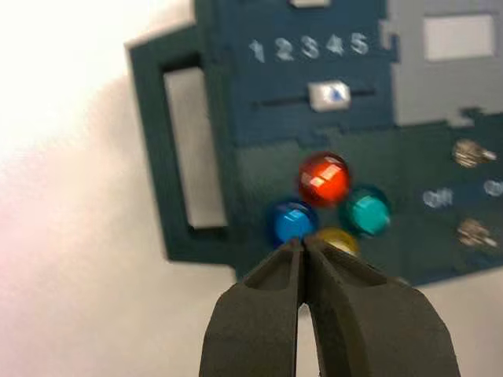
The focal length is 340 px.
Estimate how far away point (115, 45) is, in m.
0.250
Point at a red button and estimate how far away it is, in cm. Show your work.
Pixel: (324, 180)
Opposite edges: (324, 152), (324, 206)
Size in pixels = 206 − 152 = 54 px
Actual size ≈ 3.1 cm
Distance = focal length × actual size / size in pixels = 340 × 3.1 / 54 = 19.5 cm
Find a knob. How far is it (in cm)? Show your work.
Pixel: (470, 155)
Opposite edges: (468, 168), (479, 145)
Size in pixels = √((479 − 468)² + (168 − 145)²) = 25 px
Actual size ≈ 1.7 cm
Distance = focal length × actual size / size in pixels = 340 × 1.7 / 25 = 23.1 cm
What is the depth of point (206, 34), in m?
0.179
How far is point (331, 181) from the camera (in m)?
0.193
